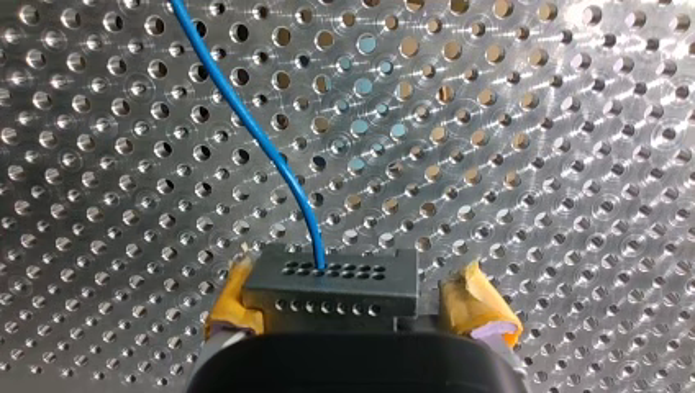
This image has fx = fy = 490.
how much farther is pixel (x=651, y=264) compared to pixel (x=376, y=43)
A. 0.021 metres B. 0.007 metres C. 0.012 metres D. 0.035 metres
D. 0.035 metres
What's the range from the camera to pixel (x=615, y=305)?
A. 0.768 metres B. 0.464 metres C. 0.281 metres
C. 0.281 metres
For pixel (x=612, y=325) and pixel (x=554, y=131), how much farther from the camera is the first?
A. 0.039 metres B. 0.062 metres
A. 0.039 metres
